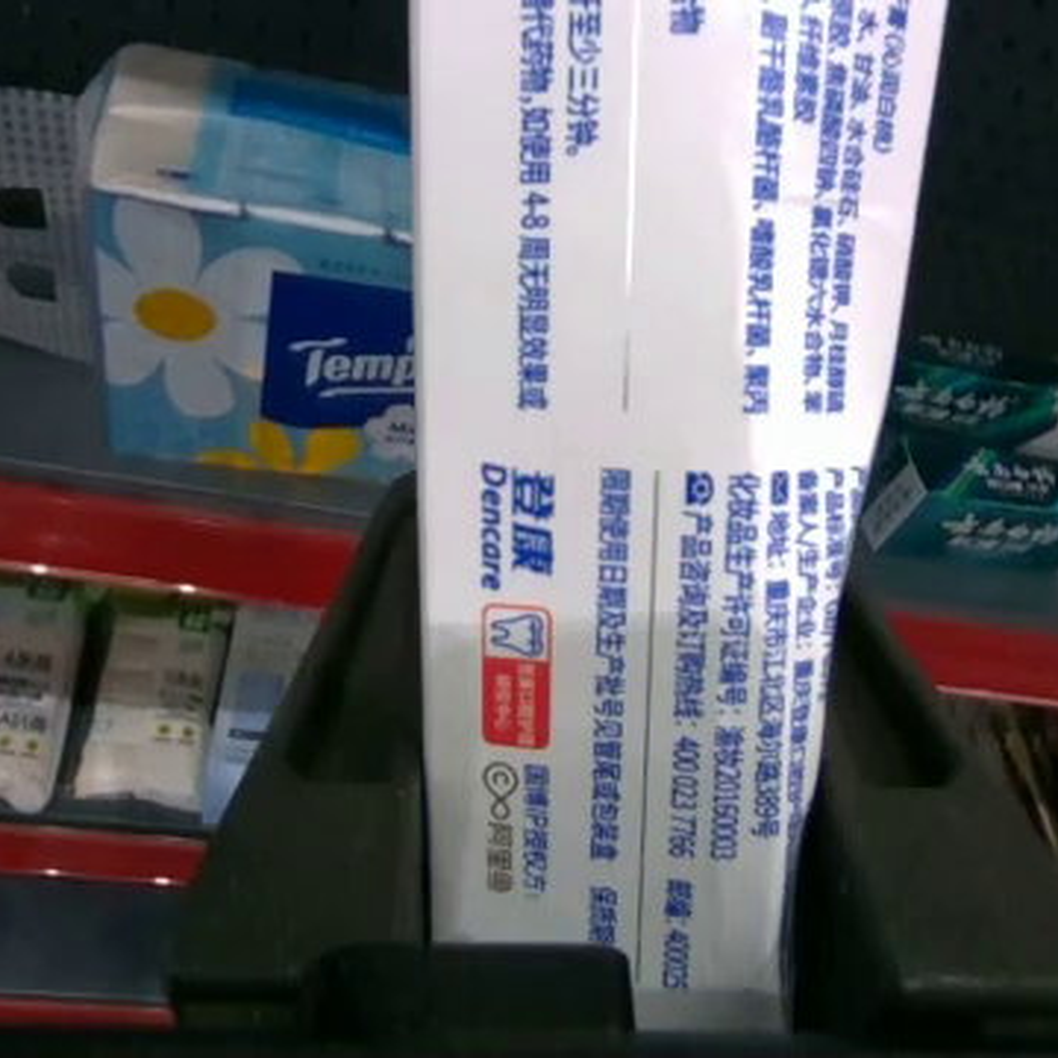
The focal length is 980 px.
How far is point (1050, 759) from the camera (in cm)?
100.2
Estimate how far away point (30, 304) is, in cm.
42.1
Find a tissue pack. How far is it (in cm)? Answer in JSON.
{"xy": [251, 160], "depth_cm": 34.8}
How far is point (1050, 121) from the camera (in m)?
0.61
